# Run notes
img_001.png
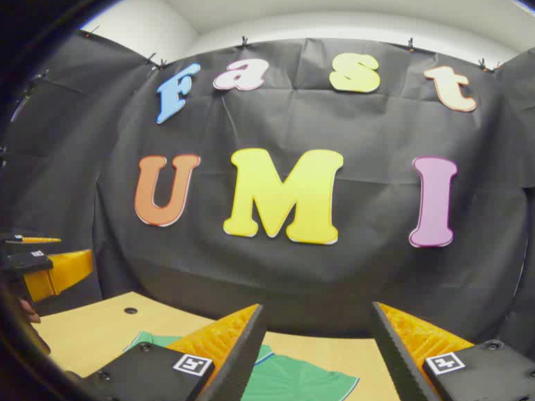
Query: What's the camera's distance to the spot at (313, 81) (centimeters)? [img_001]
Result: Looking through the camera, the spot at (313, 81) is about 70.5 centimeters away.
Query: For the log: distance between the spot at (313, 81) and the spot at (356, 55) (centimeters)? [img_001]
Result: The direct distance between the spot at (313, 81) and the spot at (356, 55) works out to 25.5 centimeters.
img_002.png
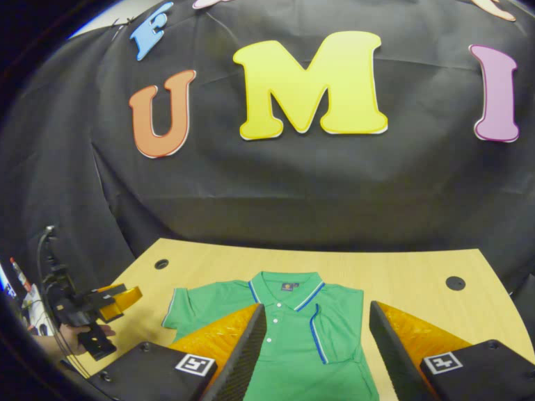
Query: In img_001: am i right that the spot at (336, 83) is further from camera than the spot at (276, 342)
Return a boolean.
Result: true
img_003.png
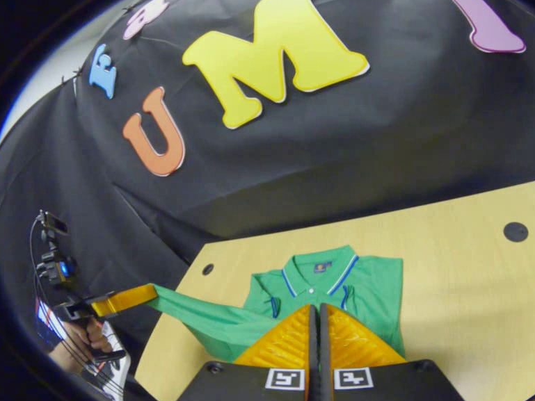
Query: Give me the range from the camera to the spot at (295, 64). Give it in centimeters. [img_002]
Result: From where the picture was taken, the spot at (295, 64) is about 43.2 centimeters away.
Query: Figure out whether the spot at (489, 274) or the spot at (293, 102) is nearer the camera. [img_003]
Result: When the spot at (293, 102) and the spot at (489, 274) are compared by distance to the camera, the closer is the spot at (489, 274).
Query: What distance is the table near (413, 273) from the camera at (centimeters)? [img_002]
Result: The camera depth at the table near (413, 273) is 42.9 centimeters.
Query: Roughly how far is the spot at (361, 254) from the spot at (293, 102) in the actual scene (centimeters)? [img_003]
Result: The estimated distance from the spot at (293, 102) to the spot at (361, 254) is 38.5 centimeters.
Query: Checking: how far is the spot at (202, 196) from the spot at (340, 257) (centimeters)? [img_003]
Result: In the real scene, the spot at (202, 196) and the spot at (340, 257) are separated by 47.6 centimeters, point to point.
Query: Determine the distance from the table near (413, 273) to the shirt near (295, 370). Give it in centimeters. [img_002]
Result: A straight line from the table near (413, 273) to the shirt near (295, 370) would be 37.9 centimeters long.
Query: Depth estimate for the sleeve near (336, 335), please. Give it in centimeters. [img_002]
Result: The estimated depth of the sleeve near (336, 335) from the camera is 32.5 centimeters.
